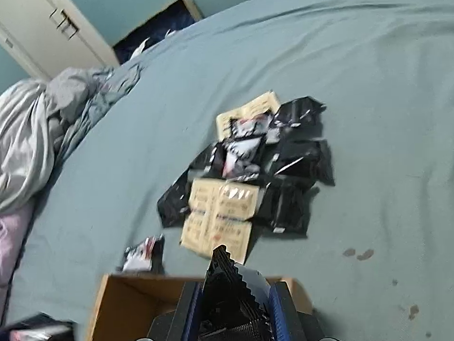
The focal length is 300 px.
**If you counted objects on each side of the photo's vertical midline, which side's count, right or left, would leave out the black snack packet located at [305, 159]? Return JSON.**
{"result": "left"}

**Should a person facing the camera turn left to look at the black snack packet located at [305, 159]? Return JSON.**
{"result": "yes"}

